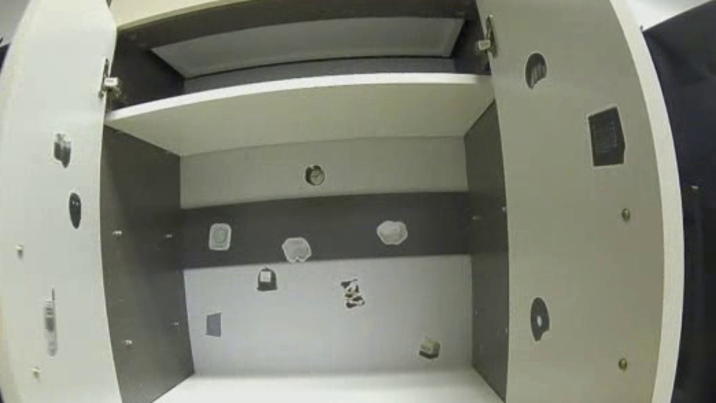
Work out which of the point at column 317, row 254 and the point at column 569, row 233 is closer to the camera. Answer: The point at column 569, row 233
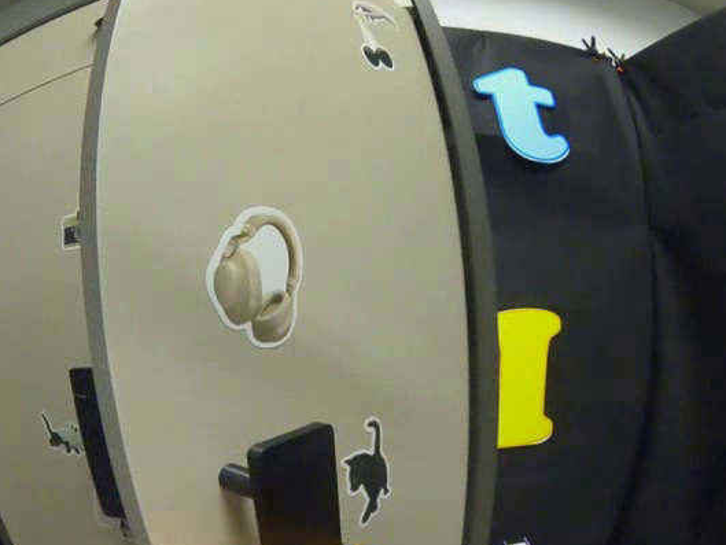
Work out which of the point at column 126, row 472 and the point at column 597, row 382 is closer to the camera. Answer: The point at column 126, row 472
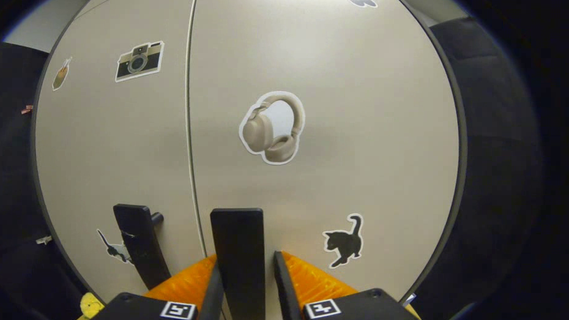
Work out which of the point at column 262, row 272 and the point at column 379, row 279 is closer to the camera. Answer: The point at column 262, row 272
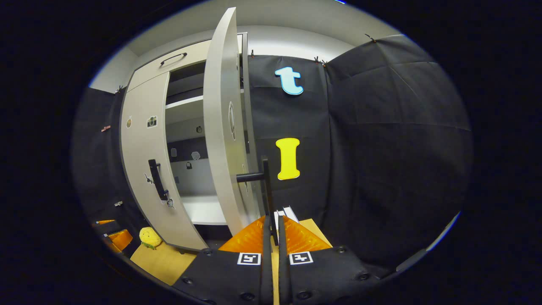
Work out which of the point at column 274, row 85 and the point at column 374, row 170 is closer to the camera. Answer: The point at column 374, row 170
